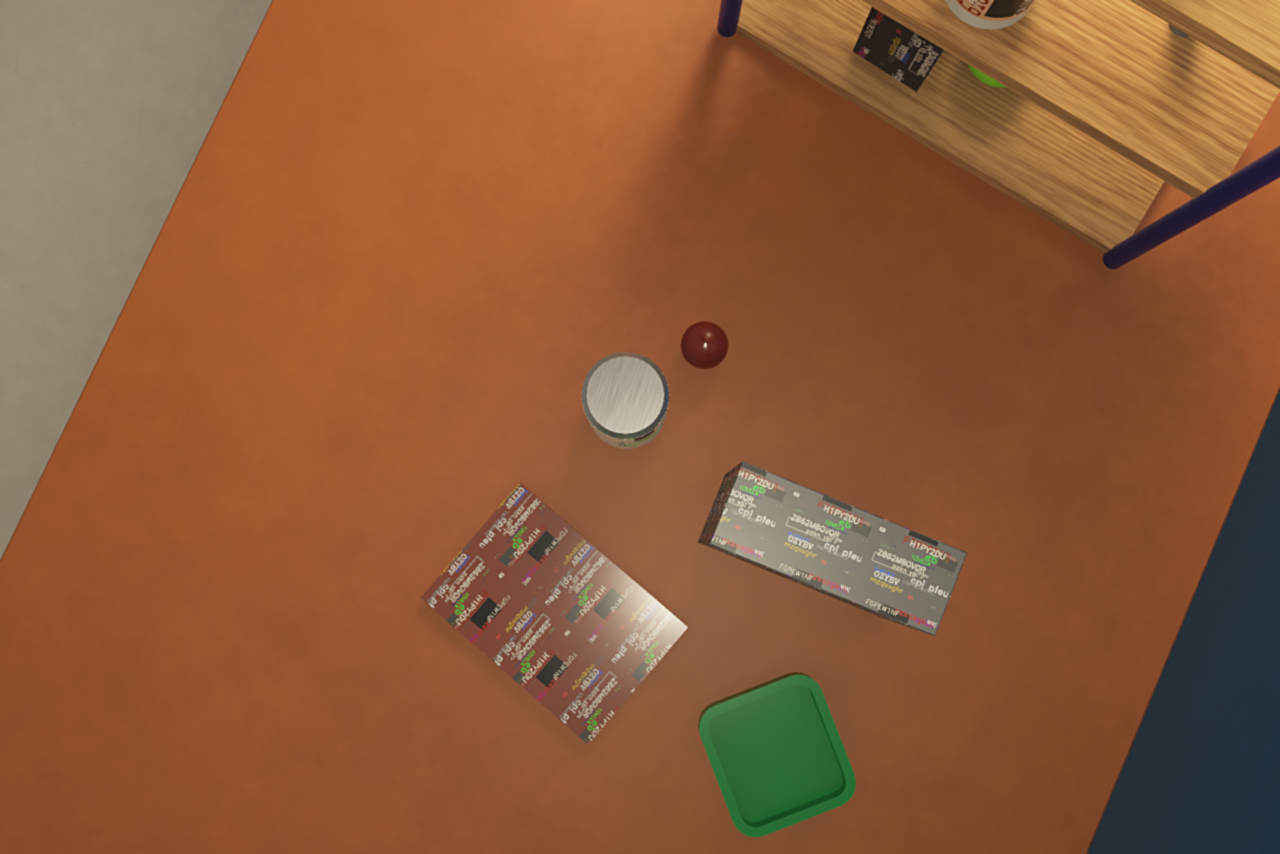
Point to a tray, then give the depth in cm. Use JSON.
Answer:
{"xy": [776, 754], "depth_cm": 110.2}

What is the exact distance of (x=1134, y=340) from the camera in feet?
3.715

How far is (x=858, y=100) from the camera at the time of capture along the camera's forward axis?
1.137m

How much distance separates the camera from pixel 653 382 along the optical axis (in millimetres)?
1007

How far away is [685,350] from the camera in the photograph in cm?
110.2

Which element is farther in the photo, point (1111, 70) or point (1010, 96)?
point (1010, 96)

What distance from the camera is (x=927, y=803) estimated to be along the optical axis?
110.2cm

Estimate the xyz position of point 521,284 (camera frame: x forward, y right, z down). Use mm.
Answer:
(1137, -100, -121)

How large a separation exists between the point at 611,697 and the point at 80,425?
1.640 feet

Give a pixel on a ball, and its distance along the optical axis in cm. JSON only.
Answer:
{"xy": [704, 345], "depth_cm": 109.3}

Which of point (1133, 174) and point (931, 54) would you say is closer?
point (931, 54)

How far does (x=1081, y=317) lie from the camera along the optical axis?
1134 mm

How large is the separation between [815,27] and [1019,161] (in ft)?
0.675

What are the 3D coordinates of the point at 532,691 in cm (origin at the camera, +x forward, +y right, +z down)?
(109.9, -8.8, 21.6)

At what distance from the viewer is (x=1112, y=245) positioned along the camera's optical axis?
112.1 cm

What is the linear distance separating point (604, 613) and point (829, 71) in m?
0.492

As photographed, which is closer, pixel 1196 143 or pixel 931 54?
pixel 1196 143

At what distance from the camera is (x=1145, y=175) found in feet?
3.695

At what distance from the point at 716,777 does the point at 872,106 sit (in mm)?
571
